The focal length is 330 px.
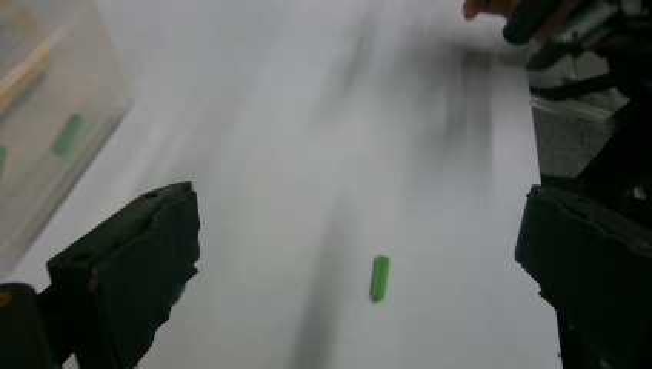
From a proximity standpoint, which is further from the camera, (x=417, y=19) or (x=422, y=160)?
(x=417, y=19)

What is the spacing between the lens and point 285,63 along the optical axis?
268 millimetres

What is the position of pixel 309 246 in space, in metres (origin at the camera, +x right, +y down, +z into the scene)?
(-0.010, 0.037, 0.198)

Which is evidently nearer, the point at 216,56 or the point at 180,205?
the point at 180,205

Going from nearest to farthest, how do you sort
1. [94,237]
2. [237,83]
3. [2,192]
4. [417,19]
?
[94,237]
[2,192]
[237,83]
[417,19]

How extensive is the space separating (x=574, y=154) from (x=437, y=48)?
1145mm

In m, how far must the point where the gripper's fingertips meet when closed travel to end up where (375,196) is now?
0.110

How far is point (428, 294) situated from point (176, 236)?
159 mm

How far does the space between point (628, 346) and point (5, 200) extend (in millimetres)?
212

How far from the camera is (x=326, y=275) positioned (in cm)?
19.1

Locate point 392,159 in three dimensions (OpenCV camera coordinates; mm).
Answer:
(48, -18, 239)

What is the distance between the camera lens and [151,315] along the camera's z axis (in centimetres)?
6.9

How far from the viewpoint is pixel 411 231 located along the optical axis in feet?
0.698

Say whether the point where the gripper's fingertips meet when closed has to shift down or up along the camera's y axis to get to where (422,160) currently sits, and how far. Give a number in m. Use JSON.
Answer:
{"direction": "up", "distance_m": 0.025}

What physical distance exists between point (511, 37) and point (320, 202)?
217 millimetres

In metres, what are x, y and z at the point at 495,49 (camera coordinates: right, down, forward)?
(0.164, -0.130, 0.320)

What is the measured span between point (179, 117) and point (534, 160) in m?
0.266

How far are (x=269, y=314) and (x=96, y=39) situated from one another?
16.7cm

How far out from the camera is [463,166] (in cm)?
24.5

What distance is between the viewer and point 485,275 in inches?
8.09

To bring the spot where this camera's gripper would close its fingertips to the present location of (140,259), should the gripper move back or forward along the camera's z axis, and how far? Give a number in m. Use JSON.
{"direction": "back", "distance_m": 0.048}

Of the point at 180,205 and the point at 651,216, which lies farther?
the point at 651,216

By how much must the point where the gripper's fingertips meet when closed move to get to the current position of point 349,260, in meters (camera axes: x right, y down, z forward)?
(0.004, 0.037, 0.084)

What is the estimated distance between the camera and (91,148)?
20.6 cm

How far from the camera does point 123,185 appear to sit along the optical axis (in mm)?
198

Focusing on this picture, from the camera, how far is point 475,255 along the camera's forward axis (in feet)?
0.694

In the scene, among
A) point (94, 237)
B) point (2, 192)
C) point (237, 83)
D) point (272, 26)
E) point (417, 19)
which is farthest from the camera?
point (417, 19)
